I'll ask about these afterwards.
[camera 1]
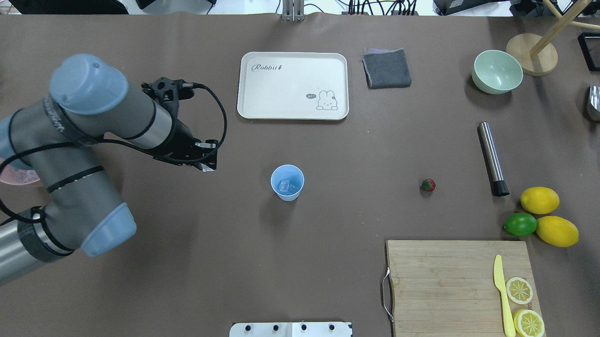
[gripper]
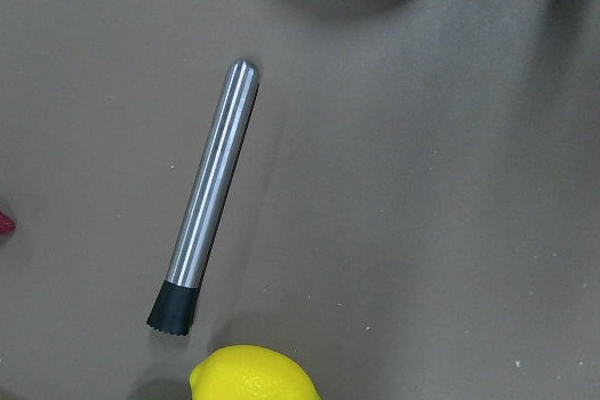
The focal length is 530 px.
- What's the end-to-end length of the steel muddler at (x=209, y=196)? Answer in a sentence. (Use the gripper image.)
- At its longest, the steel muddler at (x=209, y=196) measures roughly 0.205 meters.
